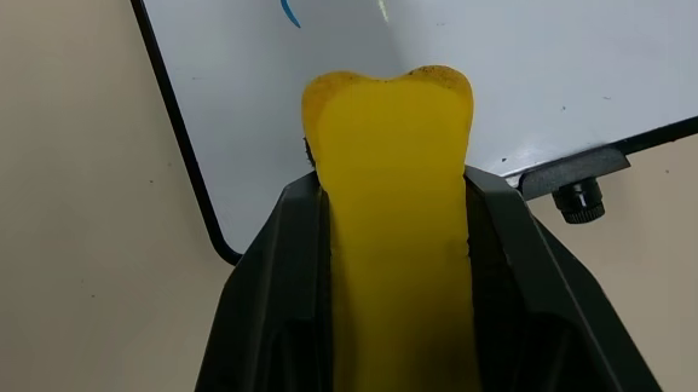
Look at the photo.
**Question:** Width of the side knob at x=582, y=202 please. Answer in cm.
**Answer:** Roughly 1.4 cm.

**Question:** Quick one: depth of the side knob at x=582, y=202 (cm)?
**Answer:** Roughly 15.5 cm.

